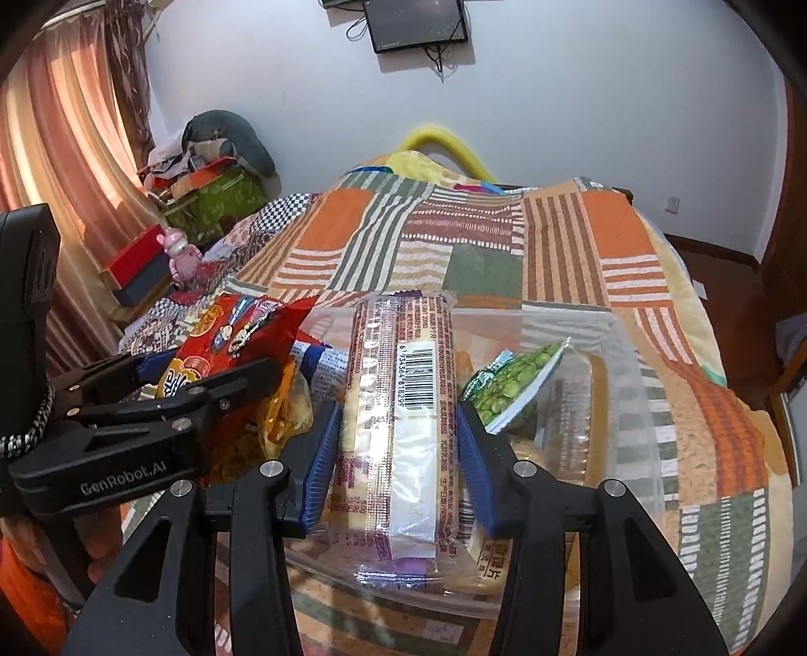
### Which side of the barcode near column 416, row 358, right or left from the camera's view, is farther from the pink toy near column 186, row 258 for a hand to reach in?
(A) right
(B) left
A

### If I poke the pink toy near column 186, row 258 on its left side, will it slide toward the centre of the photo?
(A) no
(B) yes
B

